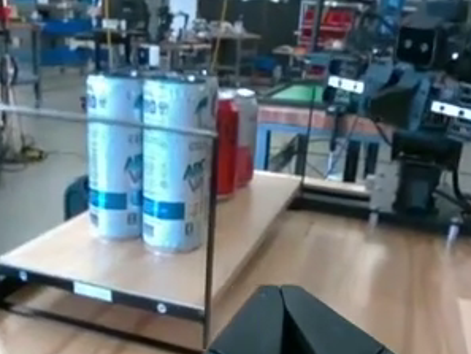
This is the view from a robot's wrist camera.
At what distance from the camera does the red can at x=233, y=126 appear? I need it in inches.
24.9 in
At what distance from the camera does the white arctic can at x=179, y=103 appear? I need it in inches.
17.3 in
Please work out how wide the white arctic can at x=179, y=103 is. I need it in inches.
2.3 in
